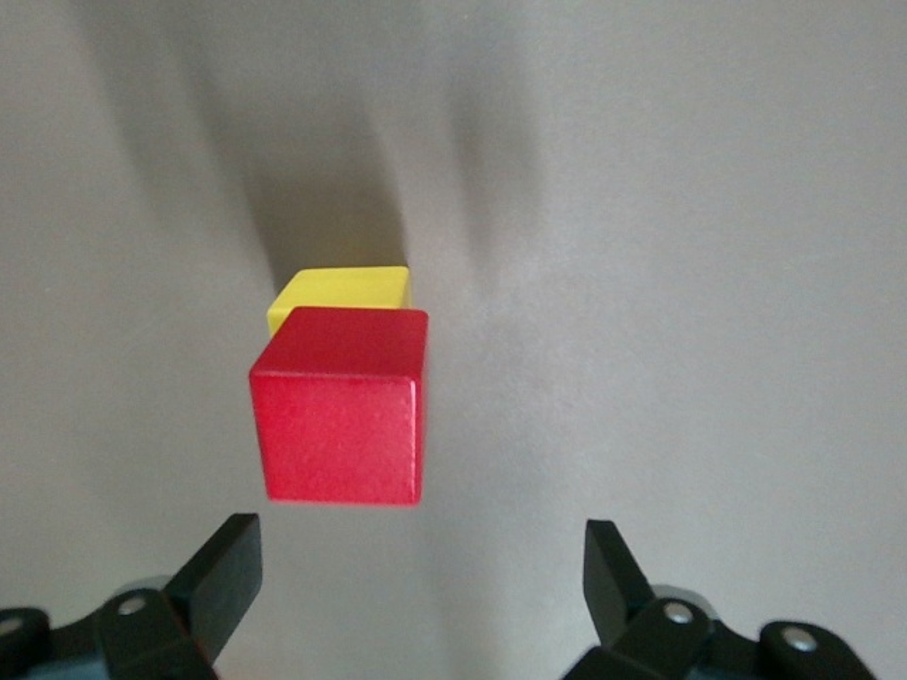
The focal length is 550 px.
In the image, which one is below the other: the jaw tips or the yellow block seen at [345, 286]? the jaw tips
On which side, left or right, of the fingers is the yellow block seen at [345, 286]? left
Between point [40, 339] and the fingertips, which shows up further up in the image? point [40, 339]
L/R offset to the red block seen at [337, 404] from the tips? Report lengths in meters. left 0.025
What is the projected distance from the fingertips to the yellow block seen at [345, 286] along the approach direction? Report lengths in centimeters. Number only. 6.5
